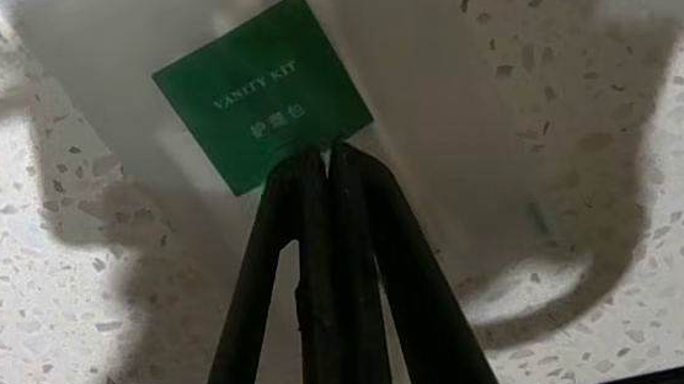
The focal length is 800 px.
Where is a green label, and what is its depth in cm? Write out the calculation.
Position in the image: (263, 97)
Edge pixels: (195, 137), (336, 56)
Apparent span = sqrt((336 - 195)**2 + (137 - 56)**2) = 163 px
True span ~ 2.9 cm
Distance = focal length * true span / apparent span = 800 * 2.9 / 163 = 14.2 cm
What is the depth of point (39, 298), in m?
0.171
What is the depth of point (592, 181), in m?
0.155
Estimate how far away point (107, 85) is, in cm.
14.2
